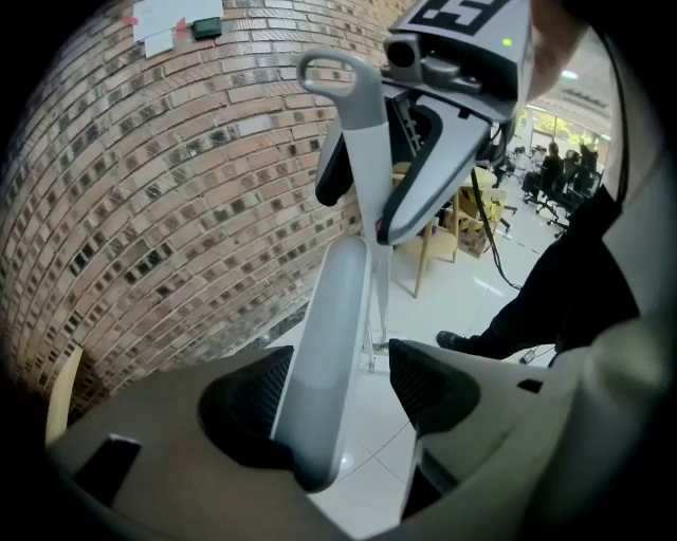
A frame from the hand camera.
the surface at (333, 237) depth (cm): 85.9
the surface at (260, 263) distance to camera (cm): 64.9
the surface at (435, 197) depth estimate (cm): 6.9
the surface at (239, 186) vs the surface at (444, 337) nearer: surface at (239, 186)
